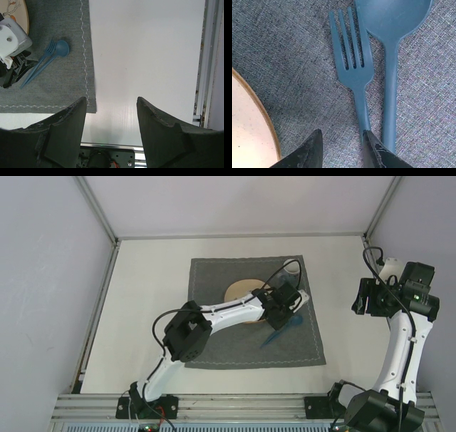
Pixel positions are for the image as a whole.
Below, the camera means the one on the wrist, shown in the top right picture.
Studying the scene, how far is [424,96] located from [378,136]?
0.040 meters

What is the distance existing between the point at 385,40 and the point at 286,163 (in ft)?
0.288

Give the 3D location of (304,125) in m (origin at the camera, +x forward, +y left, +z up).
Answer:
(0.163, 0.027, -0.028)

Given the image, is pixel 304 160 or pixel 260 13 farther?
pixel 260 13

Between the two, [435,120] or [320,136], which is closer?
[320,136]

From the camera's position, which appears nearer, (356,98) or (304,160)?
(304,160)

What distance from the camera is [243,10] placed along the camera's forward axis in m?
0.145

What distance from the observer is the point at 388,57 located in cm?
14.5

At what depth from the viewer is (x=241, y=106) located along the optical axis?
141mm

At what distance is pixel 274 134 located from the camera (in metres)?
0.138

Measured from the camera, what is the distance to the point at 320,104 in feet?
0.520

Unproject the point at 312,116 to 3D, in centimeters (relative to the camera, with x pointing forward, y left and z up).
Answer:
(16.1, 2.1, -2.2)

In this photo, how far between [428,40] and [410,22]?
1.7 centimetres

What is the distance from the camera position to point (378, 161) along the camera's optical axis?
9.1 cm

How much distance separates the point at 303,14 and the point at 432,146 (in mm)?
120

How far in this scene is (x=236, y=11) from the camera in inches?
5.72

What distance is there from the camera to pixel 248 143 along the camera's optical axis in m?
0.153

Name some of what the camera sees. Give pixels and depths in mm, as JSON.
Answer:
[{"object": "fork", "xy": [357, 76], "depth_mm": 150}]
